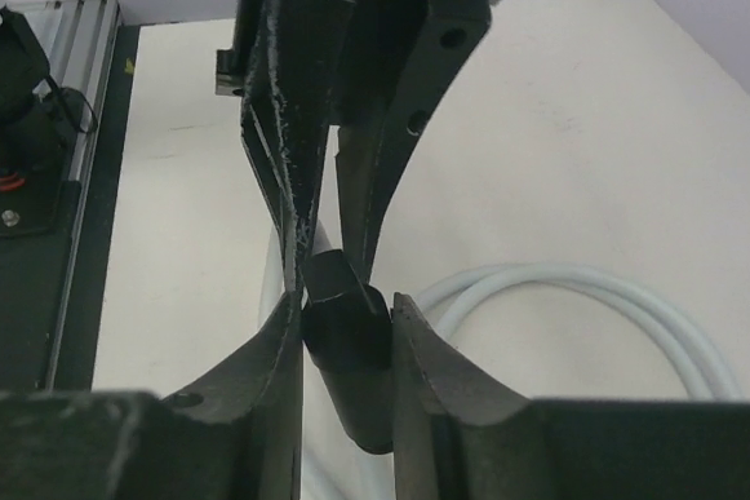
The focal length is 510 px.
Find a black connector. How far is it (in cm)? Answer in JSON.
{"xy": [347, 324], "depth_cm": 14.1}
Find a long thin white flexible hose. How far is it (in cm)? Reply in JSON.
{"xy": [700, 366], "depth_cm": 37.3}
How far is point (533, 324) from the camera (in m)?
0.402
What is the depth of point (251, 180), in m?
0.490
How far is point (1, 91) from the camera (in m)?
0.398
